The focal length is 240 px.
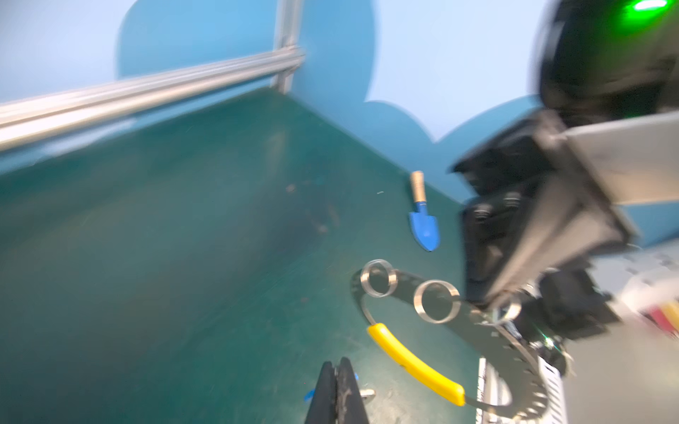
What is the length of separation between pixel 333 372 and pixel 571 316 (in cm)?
44.7

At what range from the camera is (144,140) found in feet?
1.376

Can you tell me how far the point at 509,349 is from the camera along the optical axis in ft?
0.417

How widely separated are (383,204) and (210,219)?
34.2 centimetres

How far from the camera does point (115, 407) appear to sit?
0.228 metres

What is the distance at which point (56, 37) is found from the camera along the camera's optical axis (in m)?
0.302

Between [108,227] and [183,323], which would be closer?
[183,323]

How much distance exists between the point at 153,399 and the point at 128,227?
211 mm

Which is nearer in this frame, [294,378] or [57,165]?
[294,378]

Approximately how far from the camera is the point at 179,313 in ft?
0.949

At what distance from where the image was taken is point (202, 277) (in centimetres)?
32.0

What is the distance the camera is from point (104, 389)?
23.2cm

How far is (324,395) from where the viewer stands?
74 millimetres

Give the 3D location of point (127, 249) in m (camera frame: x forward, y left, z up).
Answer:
(0.312, 0.272, -0.016)

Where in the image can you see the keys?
(309, 394)

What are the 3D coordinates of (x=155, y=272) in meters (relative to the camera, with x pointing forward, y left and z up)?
(0.306, 0.230, -0.043)

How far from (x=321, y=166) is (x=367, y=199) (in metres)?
0.126

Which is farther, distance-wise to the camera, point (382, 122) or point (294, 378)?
point (382, 122)

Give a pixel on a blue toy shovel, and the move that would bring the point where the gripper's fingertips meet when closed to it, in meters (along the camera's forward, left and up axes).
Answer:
[424, 227], offset (0.425, -0.197, 0.067)
